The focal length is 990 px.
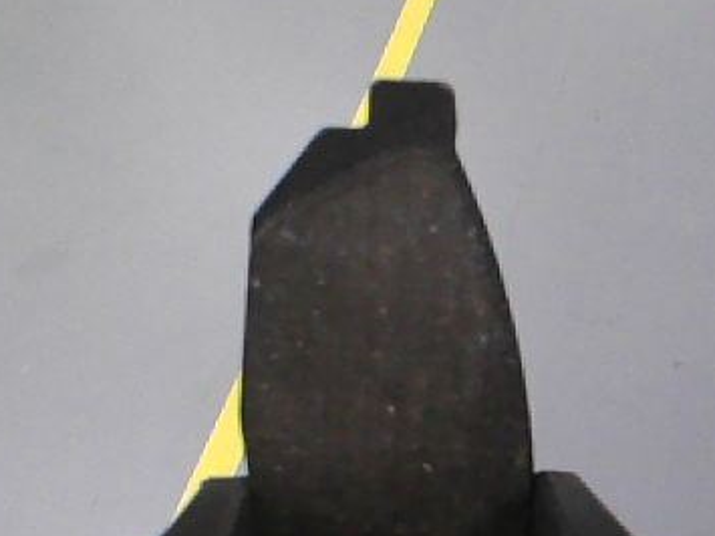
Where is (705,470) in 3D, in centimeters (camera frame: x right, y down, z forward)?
(42.1, 24.5, 118.3)

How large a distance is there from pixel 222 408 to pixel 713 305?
682mm

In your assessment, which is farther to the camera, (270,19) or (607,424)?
(270,19)

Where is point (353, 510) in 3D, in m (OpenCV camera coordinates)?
(0.000, 0.029, 0.117)

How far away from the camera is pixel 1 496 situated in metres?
1.276

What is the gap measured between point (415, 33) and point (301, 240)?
1.789 m

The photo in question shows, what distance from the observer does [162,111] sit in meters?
1.774

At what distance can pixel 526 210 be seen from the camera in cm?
151.6

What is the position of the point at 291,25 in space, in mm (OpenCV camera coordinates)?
(-125, -462, 1914)

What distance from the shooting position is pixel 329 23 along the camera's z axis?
190.0 cm

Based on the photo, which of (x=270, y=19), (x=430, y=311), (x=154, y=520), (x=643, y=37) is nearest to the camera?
(x=430, y=311)

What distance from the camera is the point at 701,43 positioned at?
5.715 ft

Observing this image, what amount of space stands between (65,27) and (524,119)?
945 mm

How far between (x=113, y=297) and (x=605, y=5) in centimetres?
104.4

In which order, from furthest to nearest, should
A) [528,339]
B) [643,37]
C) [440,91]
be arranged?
[643,37], [528,339], [440,91]

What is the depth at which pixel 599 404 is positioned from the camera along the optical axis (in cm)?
126.5

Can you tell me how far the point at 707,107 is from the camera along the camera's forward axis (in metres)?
1.627

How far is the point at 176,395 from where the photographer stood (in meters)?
1.346

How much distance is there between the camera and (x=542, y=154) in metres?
1.598

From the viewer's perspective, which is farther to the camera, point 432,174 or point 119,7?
point 119,7

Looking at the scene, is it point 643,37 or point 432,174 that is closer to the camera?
point 432,174

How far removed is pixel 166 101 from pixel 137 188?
0.225m

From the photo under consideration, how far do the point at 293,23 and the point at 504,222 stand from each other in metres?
0.671
